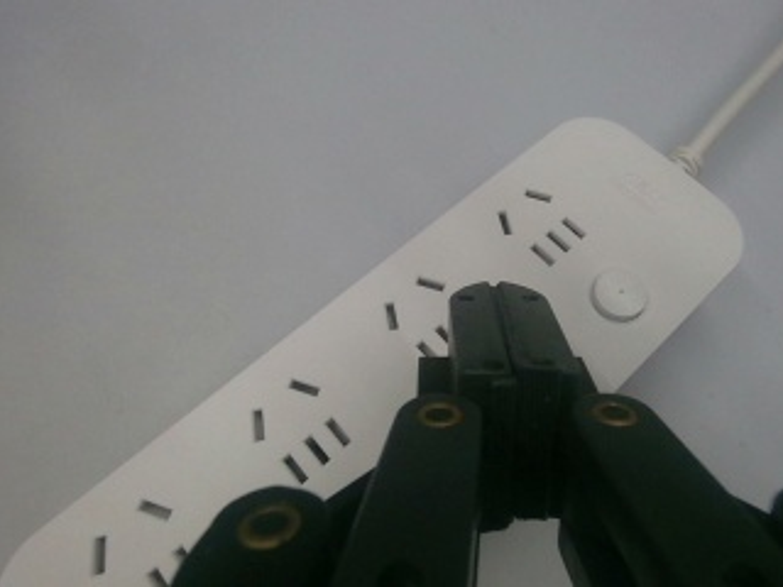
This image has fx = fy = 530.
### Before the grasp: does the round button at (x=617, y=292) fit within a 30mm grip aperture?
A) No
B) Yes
B

